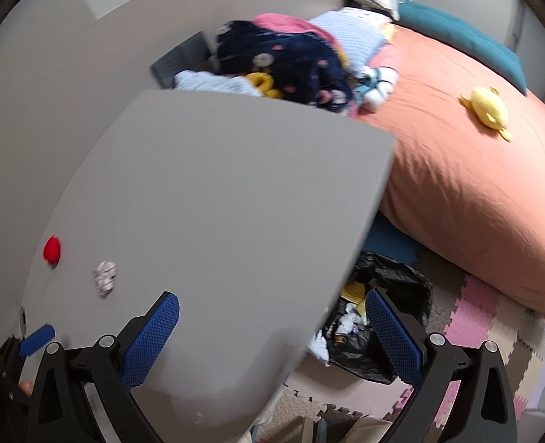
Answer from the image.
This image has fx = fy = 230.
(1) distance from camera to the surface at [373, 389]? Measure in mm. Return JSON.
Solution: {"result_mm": 663}
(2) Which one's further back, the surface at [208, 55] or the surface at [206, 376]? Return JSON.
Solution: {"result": "surface at [208, 55]"}
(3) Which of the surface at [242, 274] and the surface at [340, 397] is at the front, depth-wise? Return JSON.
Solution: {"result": "surface at [242, 274]"}
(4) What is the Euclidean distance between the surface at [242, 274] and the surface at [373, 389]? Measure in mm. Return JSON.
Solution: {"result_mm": 908}
